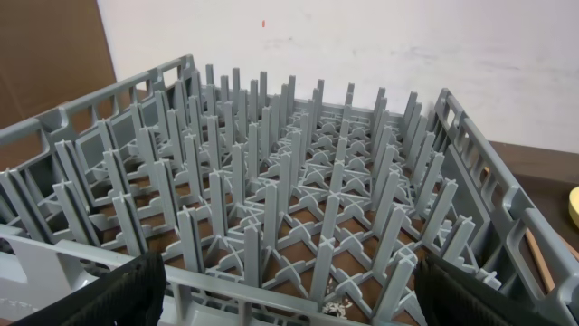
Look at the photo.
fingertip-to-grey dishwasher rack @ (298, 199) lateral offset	right 0.9 cm
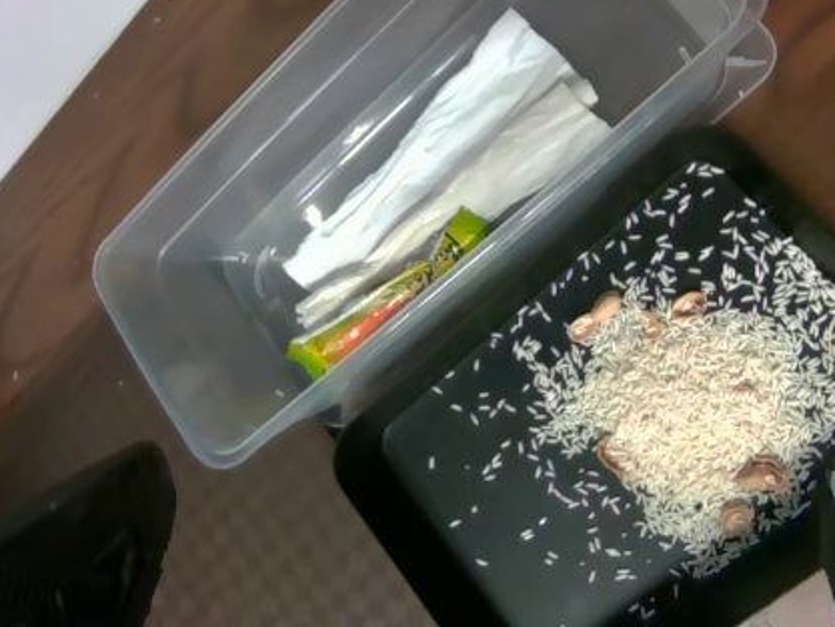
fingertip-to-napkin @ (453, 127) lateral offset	left 1.9 cm
